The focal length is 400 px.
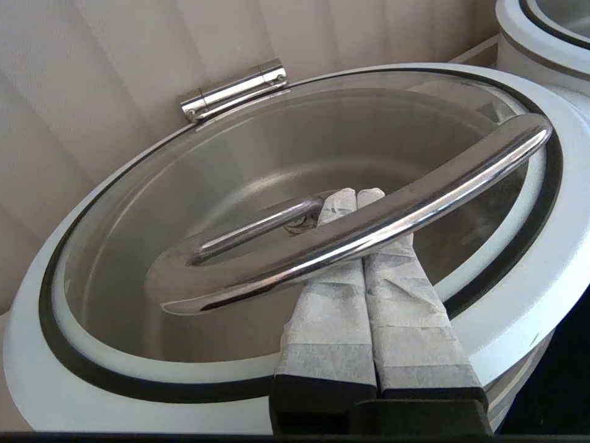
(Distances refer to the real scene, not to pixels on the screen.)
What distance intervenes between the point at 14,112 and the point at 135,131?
0.325ft

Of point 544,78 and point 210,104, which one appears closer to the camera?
point 544,78

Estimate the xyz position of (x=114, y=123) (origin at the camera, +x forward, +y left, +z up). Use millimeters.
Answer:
(409, 178, 97)

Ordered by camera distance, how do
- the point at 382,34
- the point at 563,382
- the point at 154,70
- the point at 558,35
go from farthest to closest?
1. the point at 382,34
2. the point at 154,70
3. the point at 558,35
4. the point at 563,382

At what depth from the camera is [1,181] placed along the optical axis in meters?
0.389

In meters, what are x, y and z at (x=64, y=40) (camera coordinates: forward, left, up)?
(0.359, 0.198, 0.155)

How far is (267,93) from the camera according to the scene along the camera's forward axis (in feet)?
1.397

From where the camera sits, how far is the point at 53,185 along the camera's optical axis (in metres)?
0.411

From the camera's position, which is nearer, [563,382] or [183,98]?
[563,382]

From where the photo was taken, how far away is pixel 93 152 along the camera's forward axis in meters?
0.413

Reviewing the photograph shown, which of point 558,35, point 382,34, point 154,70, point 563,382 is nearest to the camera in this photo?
point 563,382

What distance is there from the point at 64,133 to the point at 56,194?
0.207 ft

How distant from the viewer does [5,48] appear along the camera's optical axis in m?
0.345

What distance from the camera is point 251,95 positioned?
42.1cm

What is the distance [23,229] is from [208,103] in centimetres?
22.4

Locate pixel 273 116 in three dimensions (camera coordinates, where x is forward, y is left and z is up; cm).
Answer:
(37.8, 2.0, 9.8)

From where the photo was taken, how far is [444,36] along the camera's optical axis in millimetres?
532

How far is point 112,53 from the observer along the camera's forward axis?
1.243 ft

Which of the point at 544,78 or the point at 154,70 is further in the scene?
the point at 154,70

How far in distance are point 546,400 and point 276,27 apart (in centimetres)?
41.8

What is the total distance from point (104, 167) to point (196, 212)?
0.438ft

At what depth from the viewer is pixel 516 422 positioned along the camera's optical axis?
0.261 metres
